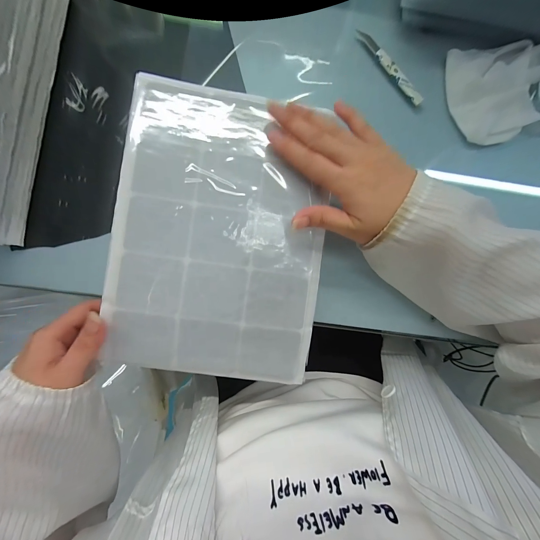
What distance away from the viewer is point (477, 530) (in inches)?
5.57

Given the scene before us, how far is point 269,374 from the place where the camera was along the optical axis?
0.807 feet

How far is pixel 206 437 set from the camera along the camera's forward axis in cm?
23.7

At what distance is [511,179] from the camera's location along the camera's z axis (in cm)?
78.7

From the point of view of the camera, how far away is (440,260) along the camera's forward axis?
201mm

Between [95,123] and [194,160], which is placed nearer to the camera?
[194,160]

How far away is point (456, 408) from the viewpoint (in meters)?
0.251

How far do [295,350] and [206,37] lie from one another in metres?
0.353

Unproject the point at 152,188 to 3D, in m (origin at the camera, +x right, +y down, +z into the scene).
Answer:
(-0.109, -0.076, 0.231)

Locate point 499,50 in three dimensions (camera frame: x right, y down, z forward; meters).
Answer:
(0.265, -0.253, 0.289)

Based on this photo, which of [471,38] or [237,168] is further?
[471,38]

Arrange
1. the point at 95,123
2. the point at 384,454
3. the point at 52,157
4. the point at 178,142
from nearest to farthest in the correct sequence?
the point at 384,454
the point at 178,142
the point at 52,157
the point at 95,123

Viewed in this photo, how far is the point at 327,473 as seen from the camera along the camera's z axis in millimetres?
208

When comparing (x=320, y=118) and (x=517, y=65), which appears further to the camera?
(x=517, y=65)

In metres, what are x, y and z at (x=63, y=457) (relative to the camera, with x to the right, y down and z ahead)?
(-0.173, 0.157, 0.209)

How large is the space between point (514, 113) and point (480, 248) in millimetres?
234

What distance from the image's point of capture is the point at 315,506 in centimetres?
19.0

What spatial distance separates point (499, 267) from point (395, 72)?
24.6cm

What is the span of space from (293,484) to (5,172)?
376 millimetres

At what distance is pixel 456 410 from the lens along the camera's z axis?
9.82 inches

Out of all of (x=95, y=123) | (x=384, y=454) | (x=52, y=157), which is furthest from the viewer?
(x=95, y=123)

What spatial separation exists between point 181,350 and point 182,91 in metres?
0.242

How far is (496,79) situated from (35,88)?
496 mm
